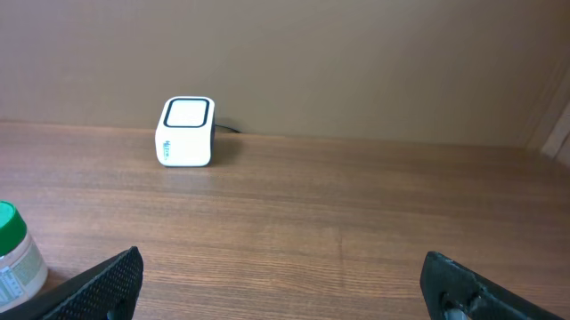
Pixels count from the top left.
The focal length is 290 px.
Input: For a loop over y counting up from 0 in top-left-origin pixel coordinates, which is reached first, the jar or the white scanner?
Output: The white scanner.
Input: Suppose the white scanner gets bumped leftward in the photo. Does that move it toward the centre?
Output: No.
Input: Which side of the jar is the white scanner on, left or right?
Output: Right.
